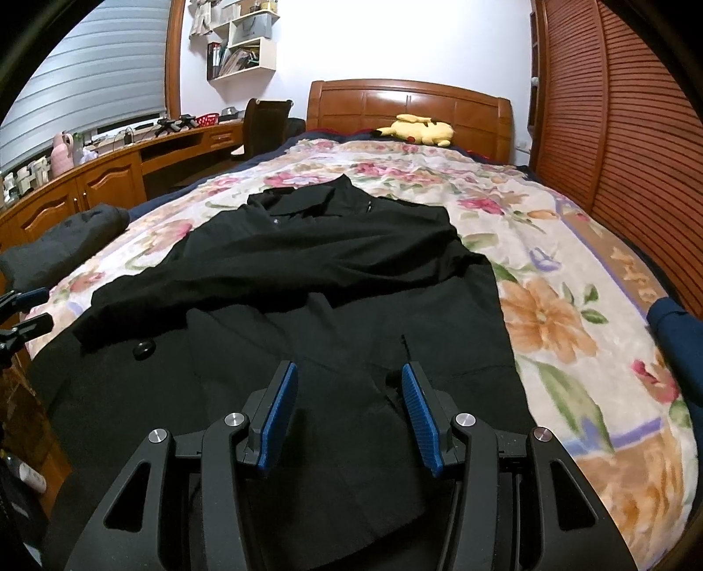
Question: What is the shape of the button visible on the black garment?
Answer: The button is round.

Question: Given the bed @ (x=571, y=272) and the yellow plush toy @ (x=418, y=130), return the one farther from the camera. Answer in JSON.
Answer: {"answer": "yellow plush toy"}

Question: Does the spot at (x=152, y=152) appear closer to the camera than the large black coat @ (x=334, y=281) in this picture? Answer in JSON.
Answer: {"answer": false}

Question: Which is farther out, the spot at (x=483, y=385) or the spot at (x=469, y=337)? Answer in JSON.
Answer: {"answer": "spot at (x=469, y=337)"}

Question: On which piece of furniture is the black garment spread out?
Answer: The black garment is spread out on the bed.

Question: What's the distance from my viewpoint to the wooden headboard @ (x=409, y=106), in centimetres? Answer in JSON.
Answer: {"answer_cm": 147.6}

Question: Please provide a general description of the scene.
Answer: The scene shows a bedroom with a bed covered in floral bedding, on which a black garment is laid out. A wooden desk with cabinets runs along the left side, and reddish-brown slatted panels stand on the right. Black gripper fingers with blue pads are visible in the foreground.

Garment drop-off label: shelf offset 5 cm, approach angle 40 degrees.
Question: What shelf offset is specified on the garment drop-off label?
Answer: The specified shelf offset is 5 cm.

